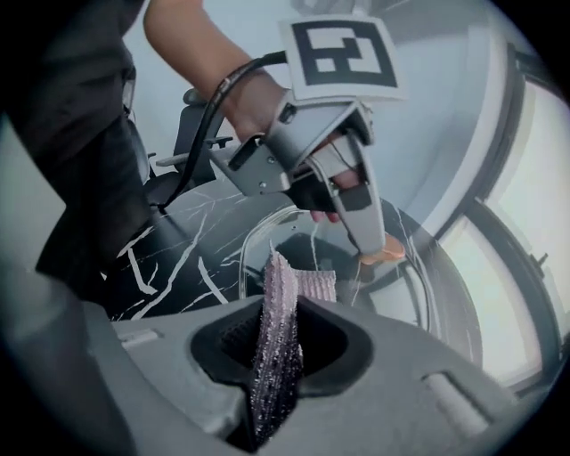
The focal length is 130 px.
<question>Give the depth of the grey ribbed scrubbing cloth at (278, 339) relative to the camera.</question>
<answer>2.1 in</answer>
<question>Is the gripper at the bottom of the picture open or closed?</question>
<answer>It looks closed on the ribbed fabric.</answer>
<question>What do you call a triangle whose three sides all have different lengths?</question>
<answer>It is called a scalene triangle.</answer>
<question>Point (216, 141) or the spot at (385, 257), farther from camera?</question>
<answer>point (216, 141)</answer>
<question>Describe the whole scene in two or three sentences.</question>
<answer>A wide, fisheye view looks over a dark, marble-patterned table with a clear, glassy-looking item on it. A person in dark clothing reaches in from the upper left, holding a grey device with a black-and-white square marker on top. In the foreground, a ribbed, greyish-purple piece of fabric sits at the dark opening of the grey gripper.</answer>
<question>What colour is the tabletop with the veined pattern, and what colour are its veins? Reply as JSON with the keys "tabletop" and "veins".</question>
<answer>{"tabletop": "black", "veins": "white"}</answer>
